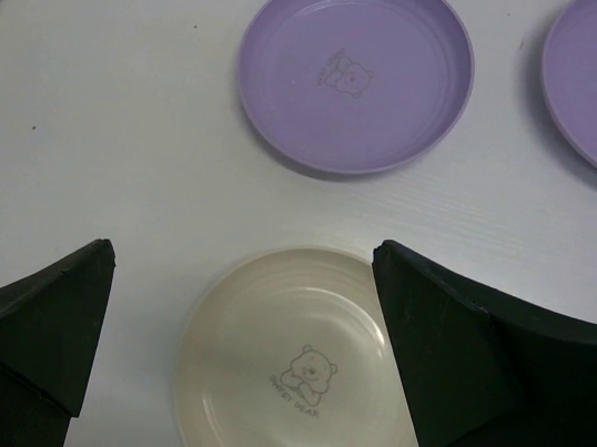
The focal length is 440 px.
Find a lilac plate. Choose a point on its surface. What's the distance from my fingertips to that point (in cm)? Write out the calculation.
Where the fingertips would meet: pixel (241, 249), depth: about 14.9 cm
Lilac plate: pixel (356, 59), depth: about 39.8 cm
Forward = object depth - fingertip depth = 39.8 - 14.9 = 24.9 cm
Right of the fingertips: about 10.0 cm
Down from the fingertips: about -13.8 cm
Distance = sqrt(forward^2 + right^2 + down^2) = sqrt(24.9^2 + 10.0^2 + (-13.8)^2) = 30.2 cm
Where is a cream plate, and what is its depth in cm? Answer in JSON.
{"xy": [287, 363], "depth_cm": 33.8}
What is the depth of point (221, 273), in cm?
36.6
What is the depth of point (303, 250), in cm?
34.6
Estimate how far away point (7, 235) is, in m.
0.404
